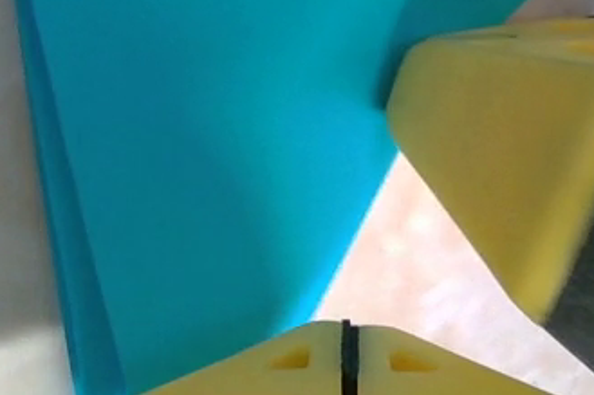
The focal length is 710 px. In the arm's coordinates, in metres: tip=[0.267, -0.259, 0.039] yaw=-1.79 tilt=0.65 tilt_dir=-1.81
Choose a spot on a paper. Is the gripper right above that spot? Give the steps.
Paper: pixel (269, 24)
Spot straight below the gripper: (256, 262)
Error right in the picture ≈ 0.004 m
Error up in the picture ≈ 0.039 m
Picture right, in the arm's axes = (cos(yaw), sin(yaw)) = (cos(-1.79), sin(-1.79)) = (-0.217, -0.976)
Picture up, in the arm's axes = (-sin(yaw), cos(yaw)) = (0.976, -0.217)
Move = error right × picture right + error up × picture up = 0.004 × (-0.217, -0.976) + 0.039 × (0.976, -0.217) = (0.037, -0.012) m
Goal = tip + move = (0.267, -0.259) + (0.037, -0.012) = (0.304, -0.271) m
Length of the move = √(0.037² + (-0.012)²) = 0.039 m
Lined up (within 0.02 m)? 0.039 ≥ 0.02, so no
